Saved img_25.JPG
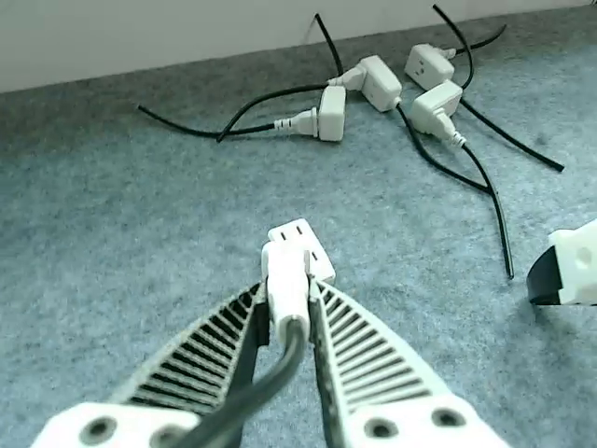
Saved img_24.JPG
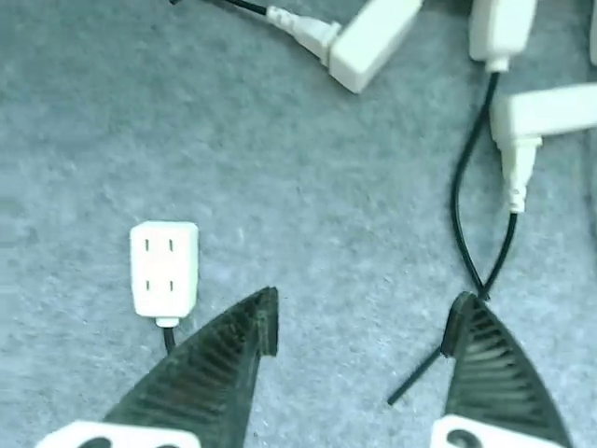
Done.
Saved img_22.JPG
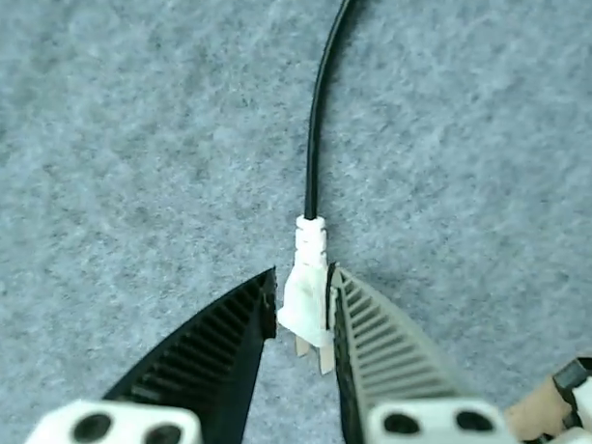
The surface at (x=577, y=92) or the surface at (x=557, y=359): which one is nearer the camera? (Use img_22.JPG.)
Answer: surface at (x=577, y=92)
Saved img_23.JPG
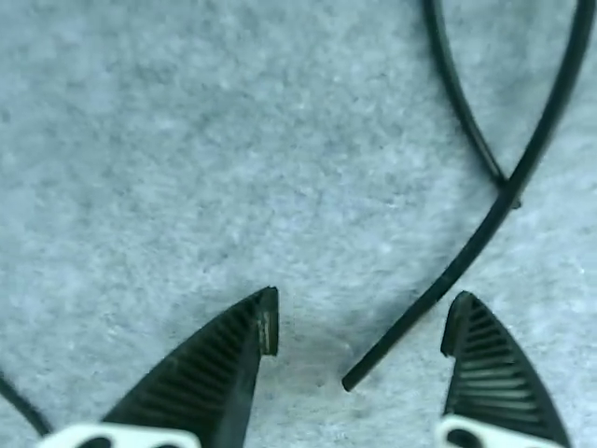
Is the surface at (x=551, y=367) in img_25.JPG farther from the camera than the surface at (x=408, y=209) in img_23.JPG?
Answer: Yes.
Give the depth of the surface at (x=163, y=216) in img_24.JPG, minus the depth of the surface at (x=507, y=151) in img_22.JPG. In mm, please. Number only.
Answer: 102
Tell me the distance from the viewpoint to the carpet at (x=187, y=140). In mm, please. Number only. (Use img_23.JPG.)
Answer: 106
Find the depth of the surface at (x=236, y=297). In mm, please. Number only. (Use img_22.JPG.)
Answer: 117
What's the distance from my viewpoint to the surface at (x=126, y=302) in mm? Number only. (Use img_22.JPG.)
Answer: 152
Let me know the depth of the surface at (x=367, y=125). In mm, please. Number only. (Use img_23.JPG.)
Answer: 104
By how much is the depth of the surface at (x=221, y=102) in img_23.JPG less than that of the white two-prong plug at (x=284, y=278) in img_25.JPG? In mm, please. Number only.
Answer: 23
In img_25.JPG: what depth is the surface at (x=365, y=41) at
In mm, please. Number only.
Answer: 488
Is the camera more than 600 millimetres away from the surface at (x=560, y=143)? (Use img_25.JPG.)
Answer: No.
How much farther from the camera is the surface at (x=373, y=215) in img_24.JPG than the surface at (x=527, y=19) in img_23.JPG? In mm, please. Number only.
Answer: 137
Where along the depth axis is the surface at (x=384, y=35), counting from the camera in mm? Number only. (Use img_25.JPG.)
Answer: 498
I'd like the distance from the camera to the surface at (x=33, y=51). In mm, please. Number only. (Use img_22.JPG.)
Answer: 115
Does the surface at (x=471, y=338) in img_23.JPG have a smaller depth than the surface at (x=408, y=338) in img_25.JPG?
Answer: Yes.
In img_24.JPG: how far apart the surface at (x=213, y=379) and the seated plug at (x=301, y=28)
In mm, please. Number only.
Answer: 175
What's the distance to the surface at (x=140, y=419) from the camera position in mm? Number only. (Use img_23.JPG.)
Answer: 78
